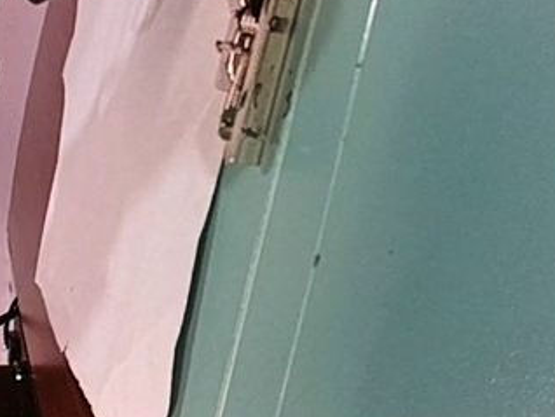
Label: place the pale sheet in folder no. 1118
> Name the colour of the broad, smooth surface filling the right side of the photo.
The broad surface on the right is teal, a blue-green.
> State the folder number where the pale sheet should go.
Folder no. 1118
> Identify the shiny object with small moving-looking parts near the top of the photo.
It looks like a metal clip or latch mechanism.
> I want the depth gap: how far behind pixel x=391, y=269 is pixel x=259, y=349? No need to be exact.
~3 cm
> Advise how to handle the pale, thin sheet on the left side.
Pinch it gently by a free edge and lift it slowly so it doesn't crease or tear.
